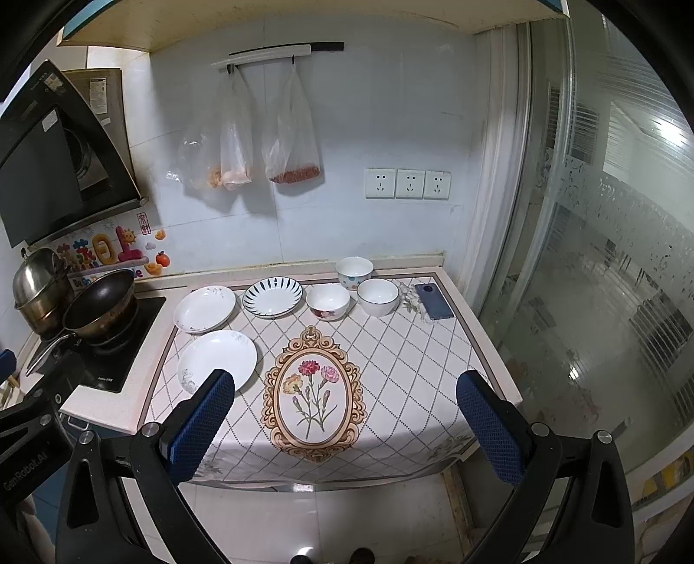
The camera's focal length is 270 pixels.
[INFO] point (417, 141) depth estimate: 653 mm.
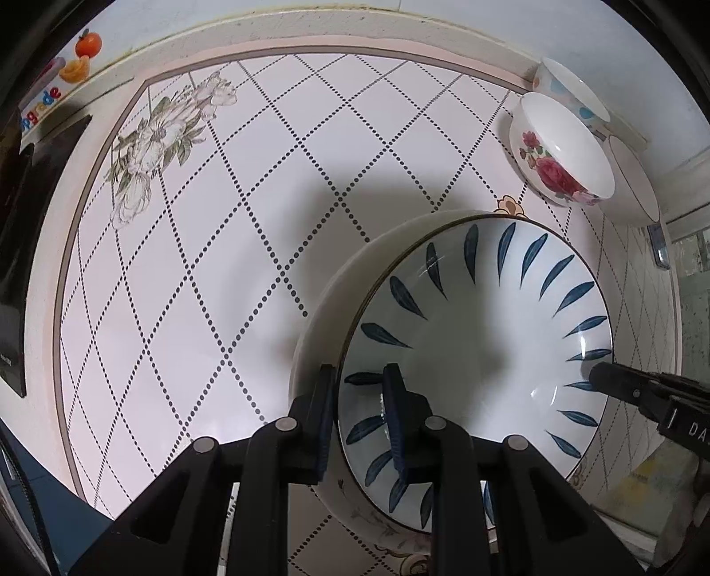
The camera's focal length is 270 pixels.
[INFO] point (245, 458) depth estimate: 58 mm.
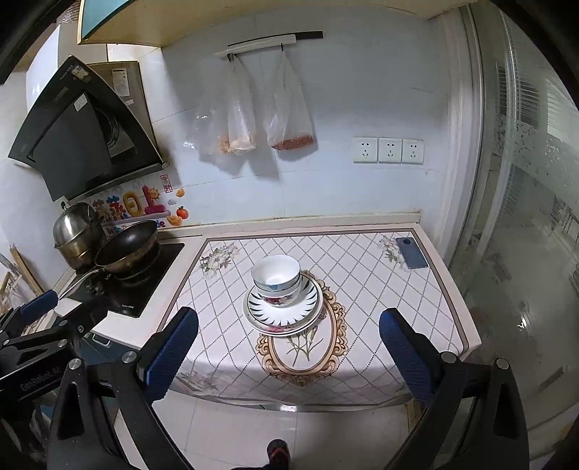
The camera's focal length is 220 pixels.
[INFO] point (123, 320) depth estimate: 574 mm.
